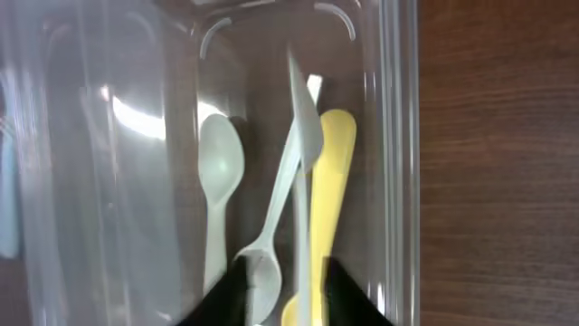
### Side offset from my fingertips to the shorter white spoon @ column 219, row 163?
43mm to the left.

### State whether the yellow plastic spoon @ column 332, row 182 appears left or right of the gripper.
Right.

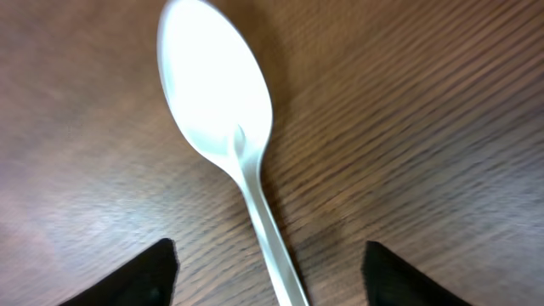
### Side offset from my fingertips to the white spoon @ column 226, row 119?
17mm to the left.

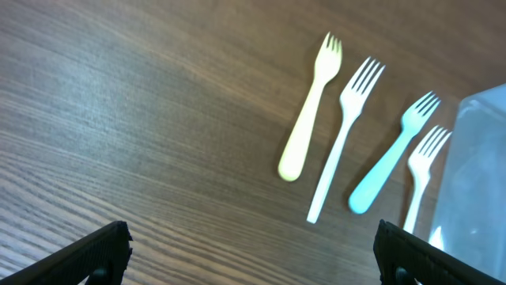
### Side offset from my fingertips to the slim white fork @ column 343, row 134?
90mm to the right.

